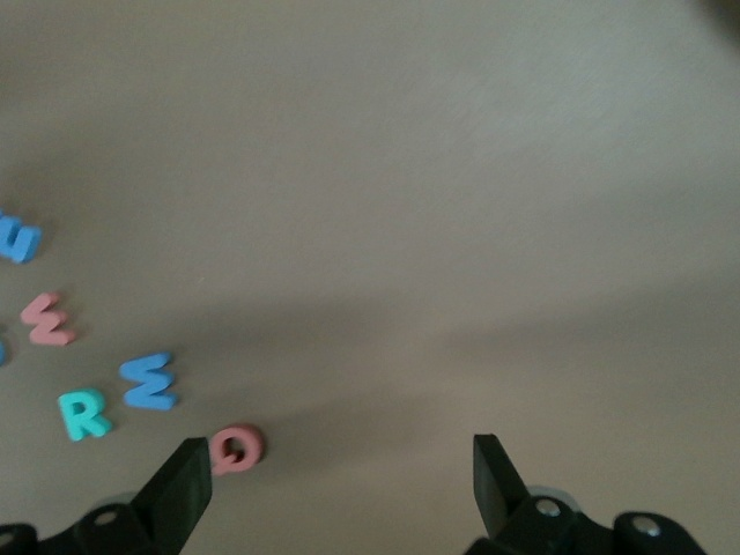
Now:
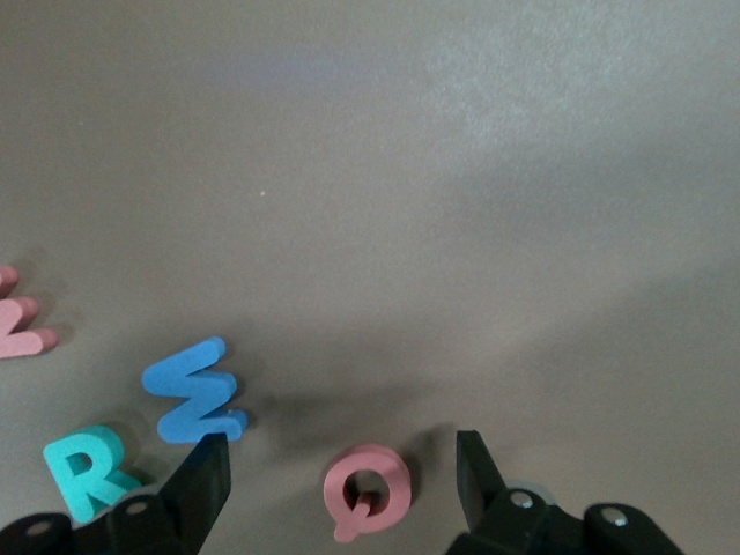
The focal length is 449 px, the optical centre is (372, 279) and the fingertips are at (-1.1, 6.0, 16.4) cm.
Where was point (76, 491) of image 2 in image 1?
[74, 424]
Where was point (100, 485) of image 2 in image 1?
[88, 421]
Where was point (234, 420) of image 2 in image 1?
[168, 398]
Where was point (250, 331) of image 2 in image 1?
[186, 349]
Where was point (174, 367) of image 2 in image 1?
[138, 365]
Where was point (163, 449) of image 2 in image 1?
[126, 407]
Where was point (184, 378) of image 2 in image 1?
[143, 372]
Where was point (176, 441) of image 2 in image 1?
[134, 404]
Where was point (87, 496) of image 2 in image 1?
[80, 427]
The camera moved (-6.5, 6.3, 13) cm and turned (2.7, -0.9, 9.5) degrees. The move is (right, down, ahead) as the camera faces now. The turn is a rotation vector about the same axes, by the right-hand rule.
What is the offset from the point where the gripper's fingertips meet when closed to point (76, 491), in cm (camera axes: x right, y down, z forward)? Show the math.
In image 1: (74, 424)
Lens distortion: small, but there's too little parallax to triangulate reliably
Estimated depth ≈ 16.9 cm
Right of the camera ≈ -11.3 cm
Down from the camera ≈ 8.1 cm
From the fingertips = (right, down, depth) - fingertips = (-11.3, 8.1, 16.9) - (-1.1, 6.0, 16.4) = (-10.2, 2.1, 0.5) cm
Between the fingers? no
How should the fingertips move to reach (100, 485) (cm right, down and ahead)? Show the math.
In image 1: (88, 421)
Lens distortion: small, but there's too little parallax to triangulate reliably
Estimated depth ≈ 16.9 cm
Right of the camera ≈ -10.4 cm
Down from the camera ≈ 7.8 cm
From the fingertips = (right, down, depth) - fingertips = (-10.4, 7.8, 16.9) - (-1.1, 6.0, 16.4) = (-9.3, 1.8, 0.5) cm
Between the fingers? no
